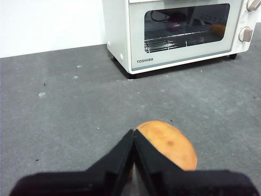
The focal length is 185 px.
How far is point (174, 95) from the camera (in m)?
0.396
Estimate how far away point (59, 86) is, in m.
0.449
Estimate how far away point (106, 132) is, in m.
0.309
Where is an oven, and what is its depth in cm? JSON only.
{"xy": [118, 33], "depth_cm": 43.3}
